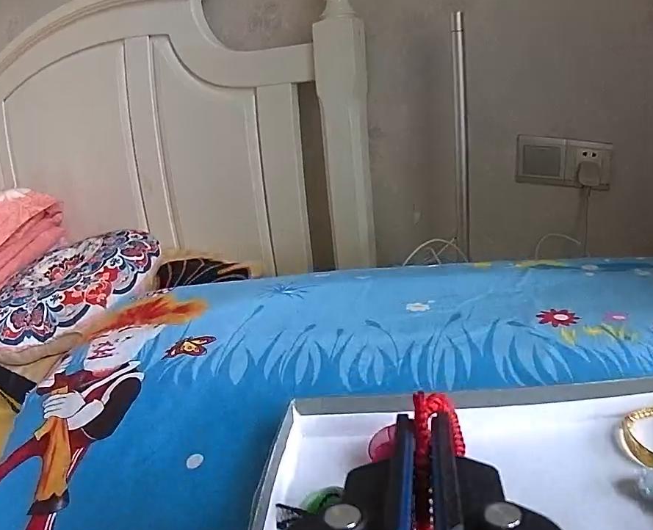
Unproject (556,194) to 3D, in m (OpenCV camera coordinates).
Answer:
(0.407, -0.137, 0.738)

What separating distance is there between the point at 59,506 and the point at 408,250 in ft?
2.454

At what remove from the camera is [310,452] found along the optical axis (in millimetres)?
251

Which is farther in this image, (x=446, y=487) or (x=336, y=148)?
(x=336, y=148)

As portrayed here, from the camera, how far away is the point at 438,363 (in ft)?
1.090

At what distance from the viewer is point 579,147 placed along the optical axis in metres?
0.692

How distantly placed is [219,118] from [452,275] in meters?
0.597

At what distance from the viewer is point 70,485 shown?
10.13 inches

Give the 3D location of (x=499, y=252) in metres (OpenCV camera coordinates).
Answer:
(0.325, -0.028, 0.813)

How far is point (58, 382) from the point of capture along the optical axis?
36.7cm

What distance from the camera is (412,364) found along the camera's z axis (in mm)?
336

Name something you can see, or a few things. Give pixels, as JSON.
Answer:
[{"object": "red braided bracelet", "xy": [425, 495]}]

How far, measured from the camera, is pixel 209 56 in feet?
2.634

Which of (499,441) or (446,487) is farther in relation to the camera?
(499,441)

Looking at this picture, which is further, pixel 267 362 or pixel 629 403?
pixel 267 362

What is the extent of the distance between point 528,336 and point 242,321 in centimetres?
25.8

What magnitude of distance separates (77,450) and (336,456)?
20.7 centimetres

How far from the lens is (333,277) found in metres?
0.482
